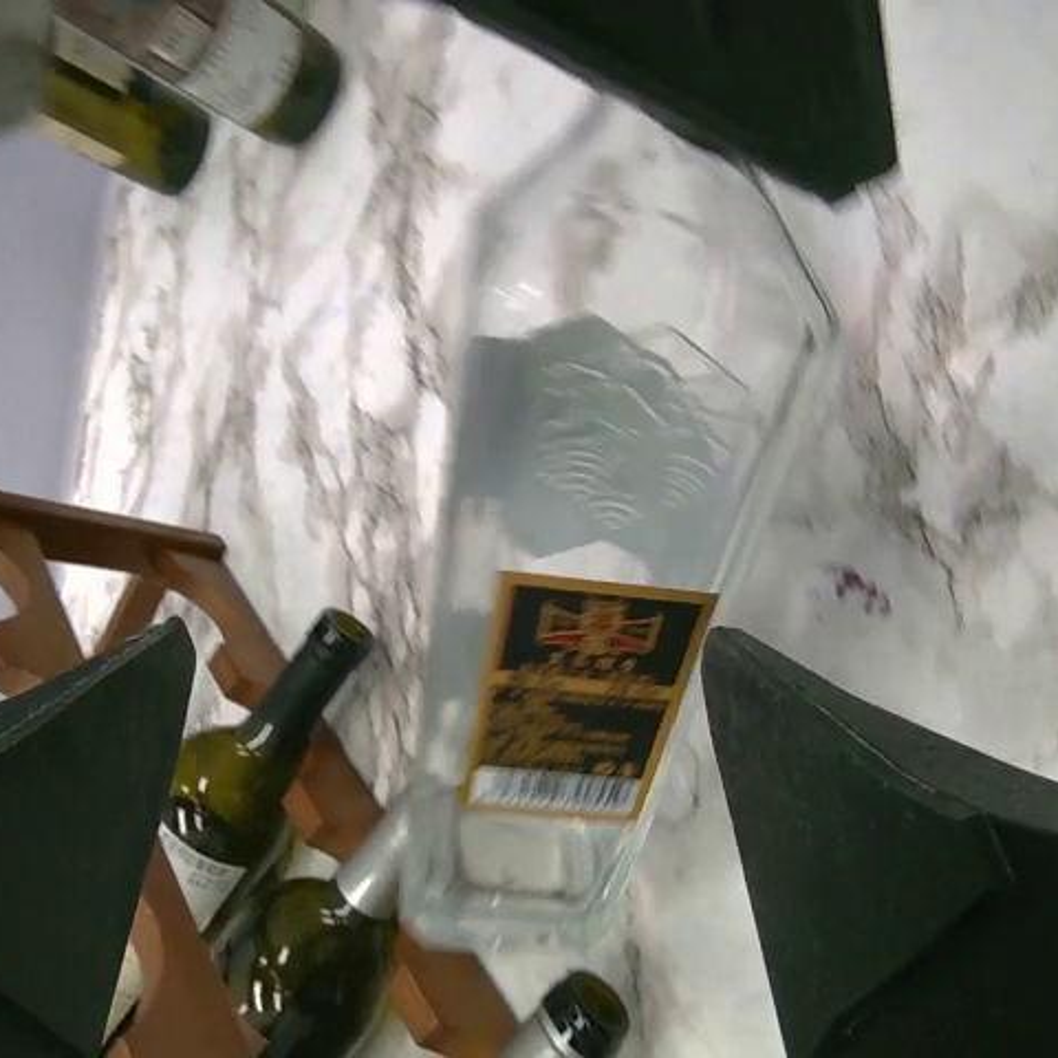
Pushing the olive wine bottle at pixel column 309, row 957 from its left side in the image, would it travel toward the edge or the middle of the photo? the middle
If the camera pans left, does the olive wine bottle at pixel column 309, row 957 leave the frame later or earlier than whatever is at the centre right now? later
